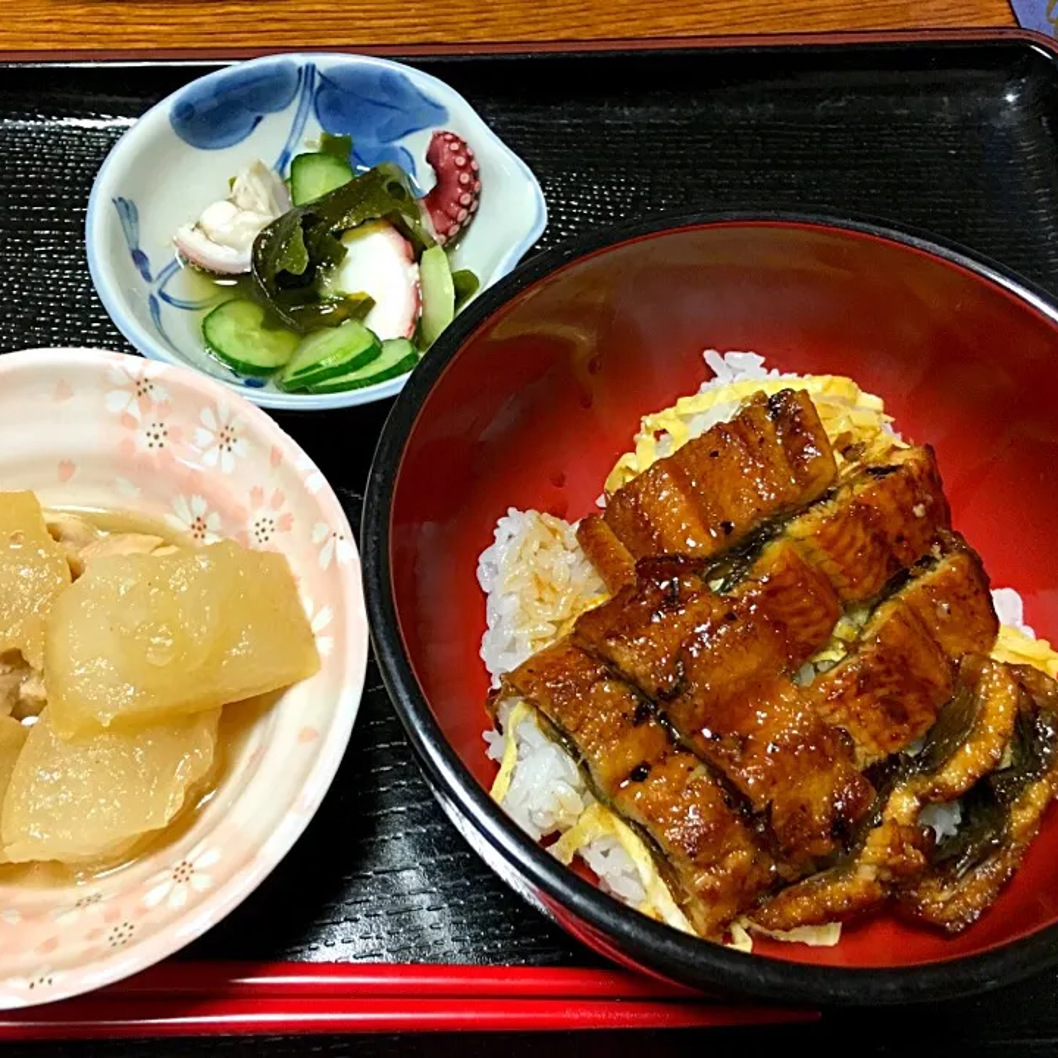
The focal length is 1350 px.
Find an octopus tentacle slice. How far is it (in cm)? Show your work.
Pixel: (451, 185)
Edge pixels: (451, 132), (451, 241)
Apparent size = 241 − 132 = 109 px
True size ≈ 3.1 cm
Depth = focal length × true size ÷ apparent size = 1350 × 3.1 ÷ 109 = 38.4 cm
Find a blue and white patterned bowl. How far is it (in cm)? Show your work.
Pixel: (276, 134)
Edge pixels: (87, 244), (488, 130)
Apparent size = √((488 − 87)² + (244 − 130)²) = 417 px
True size ≈ 12.1 cm
Depth = focal length × true size ÷ apparent size = 1350 × 12.1 ÷ 417 = 39.2 cm
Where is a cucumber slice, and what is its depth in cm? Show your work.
Pixel: (373, 369)
Edge pixels: (307, 391), (418, 350)
Apparent size = √((418 − 307)² + (391 − 350)²) = 118 px
True size ≈ 3.1 cm
Depth = focal length × true size ÷ apparent size = 1350 × 3.1 ÷ 118 = 35.5 cm
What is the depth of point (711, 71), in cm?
41.6
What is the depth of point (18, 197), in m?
0.410
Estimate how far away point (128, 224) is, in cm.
38.1
